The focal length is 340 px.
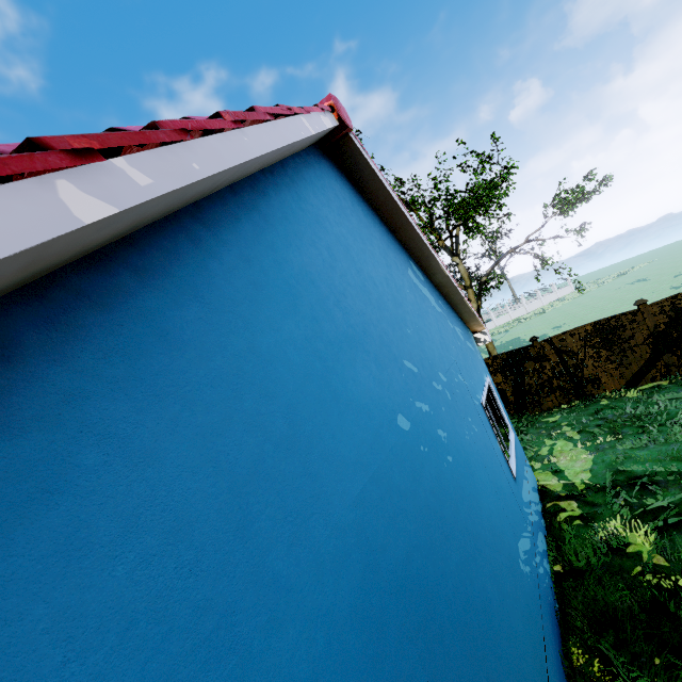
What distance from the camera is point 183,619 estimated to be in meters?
0.97

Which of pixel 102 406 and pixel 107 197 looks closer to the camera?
pixel 107 197

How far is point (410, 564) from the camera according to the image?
2.08 meters

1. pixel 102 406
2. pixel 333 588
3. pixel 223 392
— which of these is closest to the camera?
pixel 102 406

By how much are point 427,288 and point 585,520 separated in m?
5.30

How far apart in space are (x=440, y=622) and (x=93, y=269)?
2.64 m

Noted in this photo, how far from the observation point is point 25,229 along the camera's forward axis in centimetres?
73

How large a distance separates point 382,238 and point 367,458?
10.2 ft

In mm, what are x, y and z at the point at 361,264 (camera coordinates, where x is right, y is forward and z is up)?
(205, 3371, 753)

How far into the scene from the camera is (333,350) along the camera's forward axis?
2.26m

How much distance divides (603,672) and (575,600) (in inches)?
37.1

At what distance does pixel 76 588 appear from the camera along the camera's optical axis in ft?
2.66

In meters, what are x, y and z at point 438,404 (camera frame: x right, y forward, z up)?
(1.08, 3.77, -0.70)

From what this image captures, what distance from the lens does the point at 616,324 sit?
1079 cm

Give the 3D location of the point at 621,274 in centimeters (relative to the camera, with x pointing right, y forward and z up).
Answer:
(3950, 4797, 937)

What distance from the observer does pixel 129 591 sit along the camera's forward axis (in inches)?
35.1

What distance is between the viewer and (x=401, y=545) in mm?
2068

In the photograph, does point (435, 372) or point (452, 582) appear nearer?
point (452, 582)

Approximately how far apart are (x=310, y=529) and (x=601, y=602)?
572 cm

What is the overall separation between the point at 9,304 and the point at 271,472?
40.4 inches

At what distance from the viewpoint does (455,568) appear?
8.45 ft

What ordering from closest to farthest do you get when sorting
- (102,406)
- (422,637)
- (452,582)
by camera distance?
1. (102,406)
2. (422,637)
3. (452,582)
